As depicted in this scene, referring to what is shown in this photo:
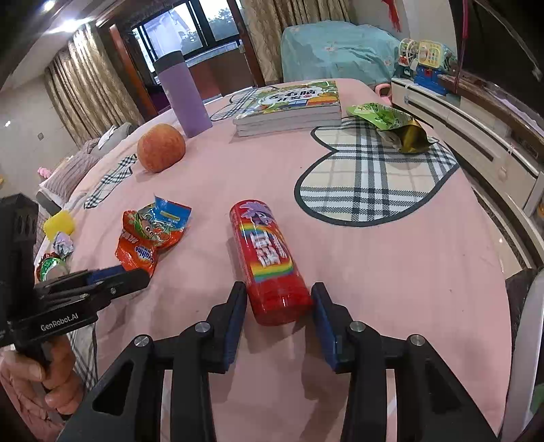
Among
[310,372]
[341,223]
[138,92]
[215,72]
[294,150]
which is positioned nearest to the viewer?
[310,372]

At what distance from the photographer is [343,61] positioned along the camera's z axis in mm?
984

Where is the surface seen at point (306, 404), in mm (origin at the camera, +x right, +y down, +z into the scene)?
(16, 91, 83)

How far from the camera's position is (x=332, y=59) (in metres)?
1.012

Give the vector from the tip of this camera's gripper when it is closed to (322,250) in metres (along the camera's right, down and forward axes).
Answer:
(0.031, -0.025, 0.014)

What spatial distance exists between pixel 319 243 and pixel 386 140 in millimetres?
156

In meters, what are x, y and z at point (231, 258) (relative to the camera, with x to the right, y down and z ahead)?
(-0.035, 0.019, 0.158)

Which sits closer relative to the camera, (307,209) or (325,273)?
(325,273)

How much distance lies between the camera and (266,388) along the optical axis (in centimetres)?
9.4

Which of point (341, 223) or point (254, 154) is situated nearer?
point (341, 223)

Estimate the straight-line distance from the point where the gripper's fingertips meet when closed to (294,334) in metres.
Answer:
0.030

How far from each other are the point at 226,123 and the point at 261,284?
14.48 inches

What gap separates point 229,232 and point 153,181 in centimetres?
22.2

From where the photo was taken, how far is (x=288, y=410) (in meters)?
0.083

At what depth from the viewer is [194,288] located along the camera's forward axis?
14.9cm

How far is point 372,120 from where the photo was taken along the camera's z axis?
197 mm

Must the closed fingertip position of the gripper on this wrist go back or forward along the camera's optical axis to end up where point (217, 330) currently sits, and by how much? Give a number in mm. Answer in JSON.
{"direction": "back", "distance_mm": 52}

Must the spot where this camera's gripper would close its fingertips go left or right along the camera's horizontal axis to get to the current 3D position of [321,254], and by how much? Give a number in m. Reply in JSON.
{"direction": "right", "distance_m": 0.029}

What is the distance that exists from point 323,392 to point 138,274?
156 millimetres

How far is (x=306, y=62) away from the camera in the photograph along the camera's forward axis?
123.4cm

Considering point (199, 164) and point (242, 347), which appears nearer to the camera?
point (242, 347)

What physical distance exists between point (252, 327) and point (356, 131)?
0.242 m

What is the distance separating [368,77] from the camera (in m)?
1.049

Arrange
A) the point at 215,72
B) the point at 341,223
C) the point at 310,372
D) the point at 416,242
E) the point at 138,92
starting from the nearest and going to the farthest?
1. the point at 310,372
2. the point at 416,242
3. the point at 341,223
4. the point at 138,92
5. the point at 215,72

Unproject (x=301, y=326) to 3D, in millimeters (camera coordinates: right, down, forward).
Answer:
(15, 54, 113)

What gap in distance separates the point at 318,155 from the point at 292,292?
0.542ft

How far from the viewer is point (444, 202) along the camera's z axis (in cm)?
13.2
